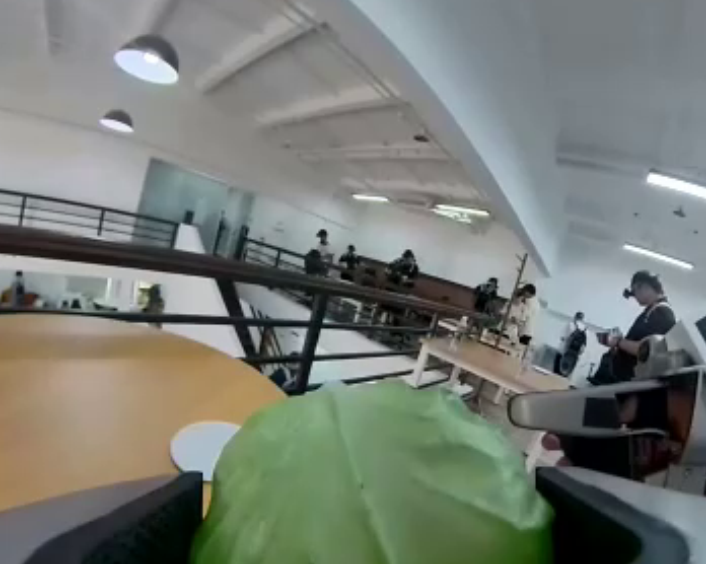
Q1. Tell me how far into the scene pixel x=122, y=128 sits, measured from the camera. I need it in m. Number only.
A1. 3.87

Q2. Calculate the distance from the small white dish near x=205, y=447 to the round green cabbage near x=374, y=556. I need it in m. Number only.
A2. 0.48

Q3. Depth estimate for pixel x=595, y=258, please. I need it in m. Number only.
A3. 5.09

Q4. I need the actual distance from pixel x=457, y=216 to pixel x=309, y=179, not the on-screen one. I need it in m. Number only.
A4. 3.55

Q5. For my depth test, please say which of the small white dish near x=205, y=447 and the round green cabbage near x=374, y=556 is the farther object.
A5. small white dish

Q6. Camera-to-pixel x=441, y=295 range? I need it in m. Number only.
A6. 6.00

